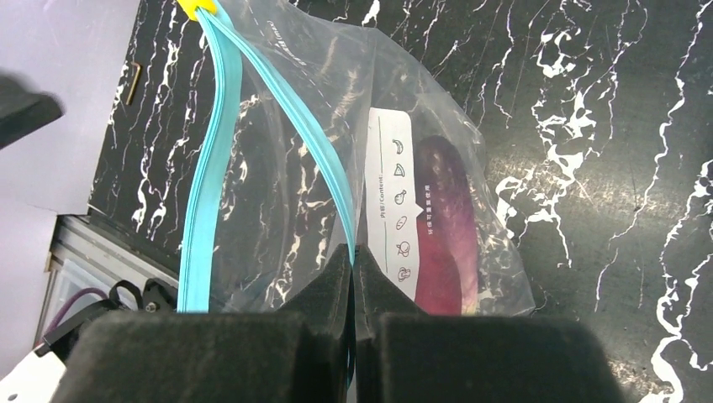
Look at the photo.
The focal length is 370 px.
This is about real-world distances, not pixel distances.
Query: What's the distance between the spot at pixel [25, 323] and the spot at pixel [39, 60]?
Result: 414 mm
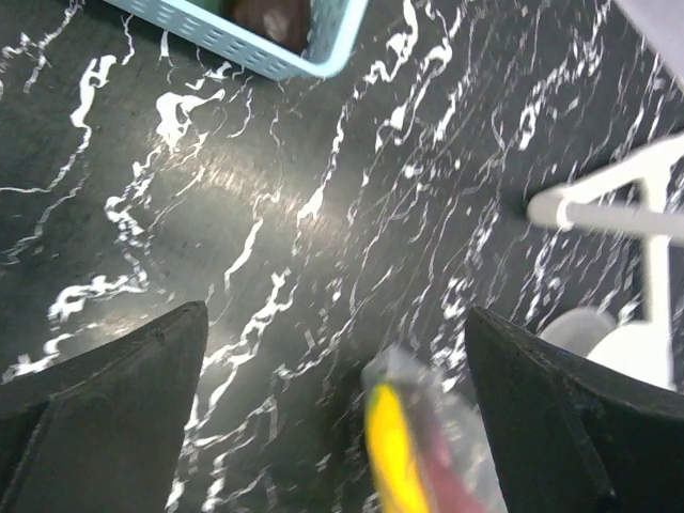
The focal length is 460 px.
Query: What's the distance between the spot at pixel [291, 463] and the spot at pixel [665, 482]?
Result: 406 mm
